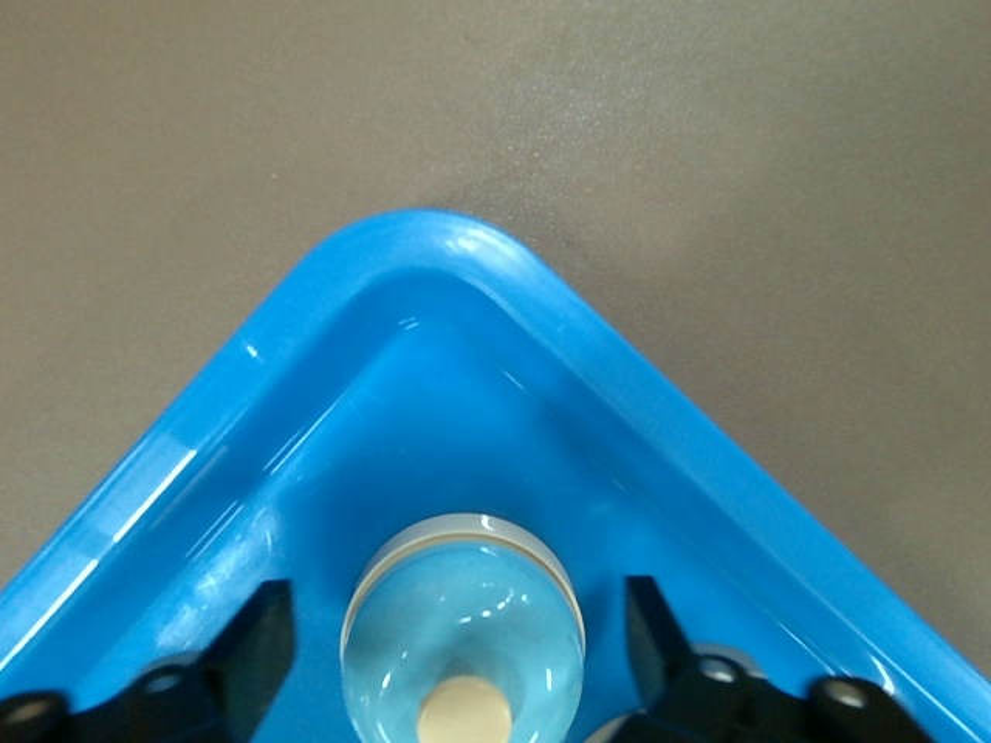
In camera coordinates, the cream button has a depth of 12 cm.
